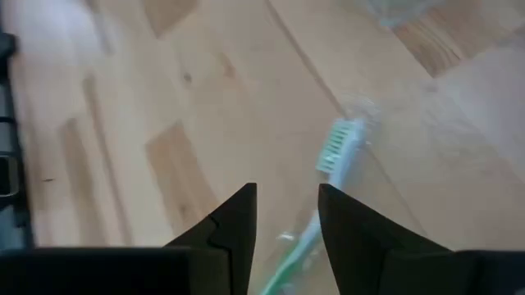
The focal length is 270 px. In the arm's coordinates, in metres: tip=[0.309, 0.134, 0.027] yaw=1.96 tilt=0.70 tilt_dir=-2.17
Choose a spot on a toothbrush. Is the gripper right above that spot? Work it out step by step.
Toothbrush: pixel (345, 139)
Going straight down, the gripper lands at: (312, 196)
Error right in the picture ≈ 0.019 m
Error up in the picture ≈ 0.029 m
Picture right, in the arm's axes = (cos(yaw), sin(yaw)) = (cos(1.96), sin(1.96)) = (-0.379, 0.925)
Picture up, in the arm's axes = (-sin(yaw), cos(yaw)) = (-0.925, -0.379)
Move = error right × picture right + error up × picture up = 0.019 × (-0.379, 0.925) + 0.029 × (-0.925, -0.379) = (-0.034, 0.007) m
Goal = tip + move = (0.309, 0.134) + (-0.034, 0.007) = (0.275, 0.141) m
Distance to move = √((-0.034)² + 0.007²) = 0.035 m
Lined up (within 0.02 m)? 0.035 ≥ 0.02, so no
